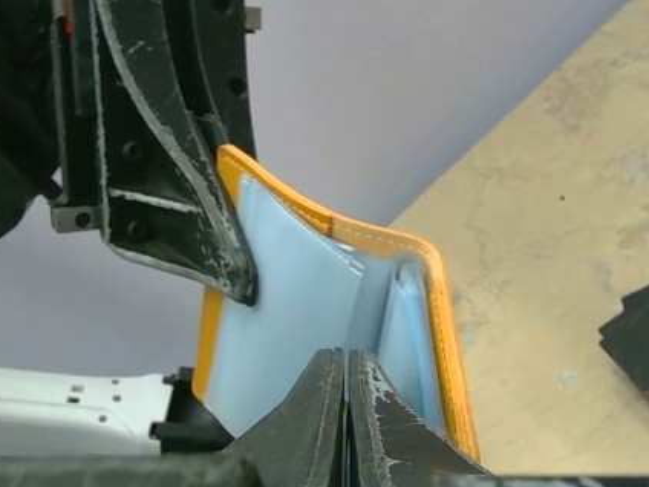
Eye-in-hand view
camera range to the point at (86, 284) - 73.9 centimetres
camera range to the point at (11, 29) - 29.3 centimetres
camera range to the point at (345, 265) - 17.5 centimetres
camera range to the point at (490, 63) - 77.7 centimetres
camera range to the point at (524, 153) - 68.4 centimetres
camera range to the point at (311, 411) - 10.0 centimetres
